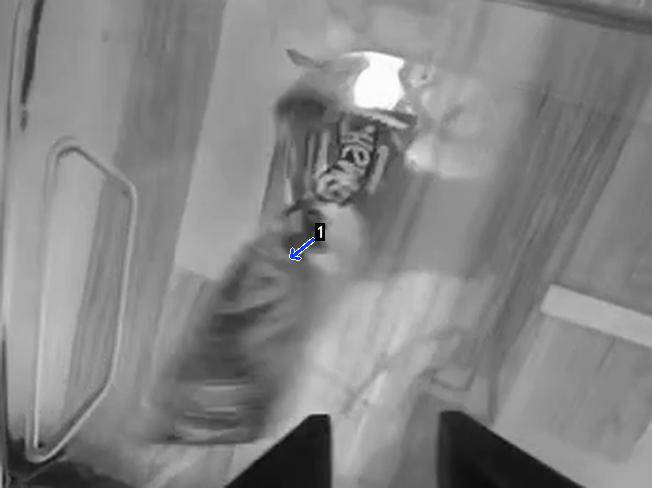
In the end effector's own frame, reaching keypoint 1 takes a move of two centimetres to the left, one centimetre up and eleven centimetres forward.
